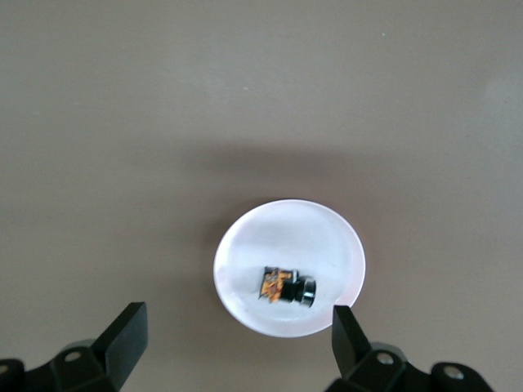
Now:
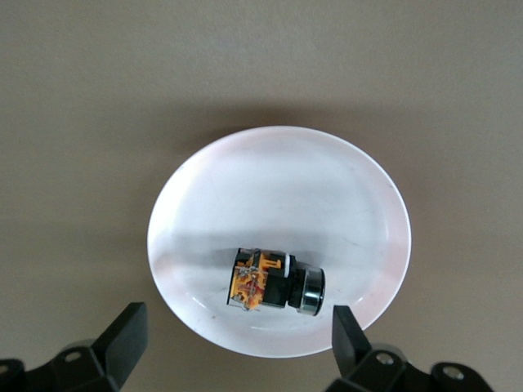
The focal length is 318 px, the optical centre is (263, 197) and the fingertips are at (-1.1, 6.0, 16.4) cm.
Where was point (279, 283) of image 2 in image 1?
[290, 287]
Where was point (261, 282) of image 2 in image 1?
[280, 286]
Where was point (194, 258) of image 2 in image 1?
[238, 271]
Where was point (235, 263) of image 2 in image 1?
[264, 274]
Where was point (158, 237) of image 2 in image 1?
[219, 259]
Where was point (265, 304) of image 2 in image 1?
[281, 299]
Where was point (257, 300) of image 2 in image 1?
[276, 297]
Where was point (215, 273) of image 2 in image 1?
[250, 281]
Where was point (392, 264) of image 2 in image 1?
[355, 278]
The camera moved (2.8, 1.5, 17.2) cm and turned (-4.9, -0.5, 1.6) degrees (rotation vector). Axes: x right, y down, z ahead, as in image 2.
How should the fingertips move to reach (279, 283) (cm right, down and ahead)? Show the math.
In image 1: (290, 287)
Lens distortion: small
Without the rotation = (290, 287) rotated by (4.9, 0.5, -1.6) degrees = (294, 258)
Shift in y = 258 - 283 = -25 px
Pixels from centre = 258 - 197 = 61 px
Depth = (focal length × move down - pixels from centre × move ahead) / shift = (318 × 1.5 - 61 × 17.2) / (-25) = (477 - 1049.2) / (-25) = -572.2 / (-25) = 22.9 cm
Right of the camera = (x - centre x) × depth / focal length = (279 - 263) × 22.9 / 318 = 1.2 cm
Down from the camera = (y - centre y) × depth / focal length = (283 - 197) × 22.9 / 318 = 6.2 cm
Offset = (right, down, depth) - fingertips = (1.2, 6.2, 22.9) - (-1.1, 6.0, 16.4) = (2.3, 0.2, 6.5) cm
Would the fingertips close on that exact spot? no
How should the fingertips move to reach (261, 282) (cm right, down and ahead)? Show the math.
In image 1: (280, 286)
Lens distortion: small
Without the rotation = (280, 286) rotated by (4.9, 0.5, -1.6) degrees = (284, 257)
Shift in y = 257 - 282 = -25 px
Pixels from centre = 257 - 197 = 60 px
Depth = (focal length × move down - pixels from centre × move ahead) / shift = (318 × 1.5 - 60 × 17.2) / (-25) = (477 - 1032) / (-25) = -555 / (-25) = 22.2 cm
Right of the camera = (x - centre x) × depth / focal length = (261 - 263) × 22.2 / 318 = -0.1 cm
Down from the camera = (y - centre y) × depth / focal length = (282 - 197) × 22.2 / 318 = 5.9 cm
Offset = (right, down, depth) - fingertips = (-0.1, 5.9, 22.2) - (-1.1, 6.0, 16.4) = (1.0, -0.1, 5.8) cm
Would the fingertips close on that exact spot? no
